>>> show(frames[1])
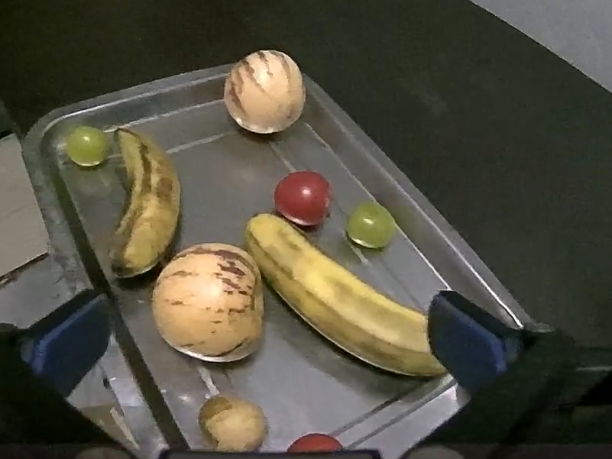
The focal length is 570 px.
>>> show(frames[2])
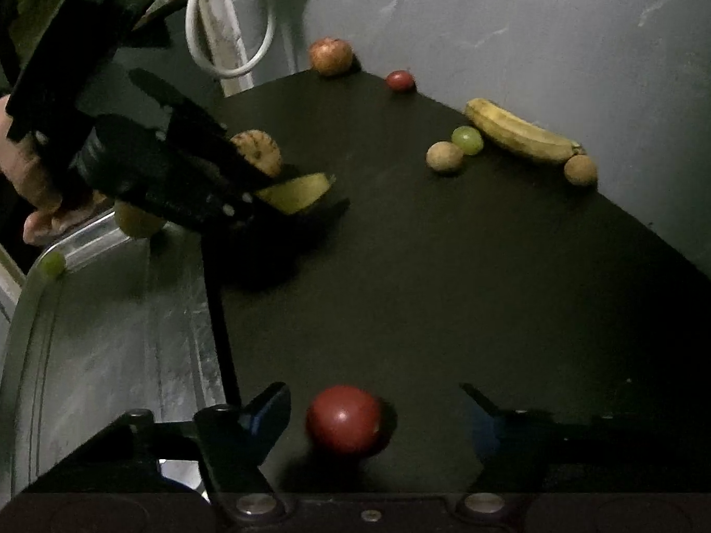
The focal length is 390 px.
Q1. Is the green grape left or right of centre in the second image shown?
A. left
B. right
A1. A.

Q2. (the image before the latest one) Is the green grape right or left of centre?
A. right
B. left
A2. B.

